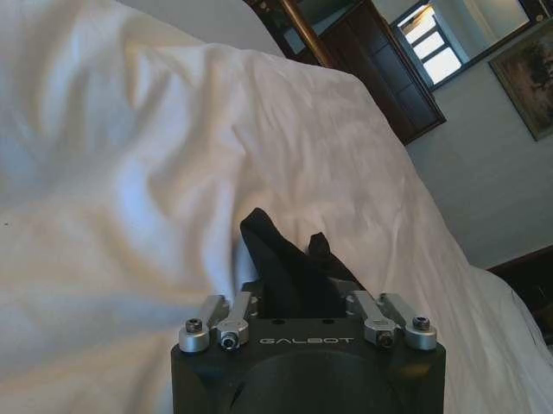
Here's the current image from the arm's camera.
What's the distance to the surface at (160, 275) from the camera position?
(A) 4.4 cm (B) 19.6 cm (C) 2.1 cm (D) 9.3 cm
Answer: (B)
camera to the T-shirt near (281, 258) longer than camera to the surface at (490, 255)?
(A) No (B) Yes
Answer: (A)
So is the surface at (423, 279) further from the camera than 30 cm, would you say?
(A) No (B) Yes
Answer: (B)
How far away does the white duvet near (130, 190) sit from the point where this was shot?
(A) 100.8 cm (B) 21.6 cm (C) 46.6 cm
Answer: (B)
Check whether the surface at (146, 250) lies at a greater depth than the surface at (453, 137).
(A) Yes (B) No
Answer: (B)
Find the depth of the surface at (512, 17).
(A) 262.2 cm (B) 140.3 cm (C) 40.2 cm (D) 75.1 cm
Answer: (A)
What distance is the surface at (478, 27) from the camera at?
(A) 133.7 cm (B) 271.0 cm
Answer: (B)
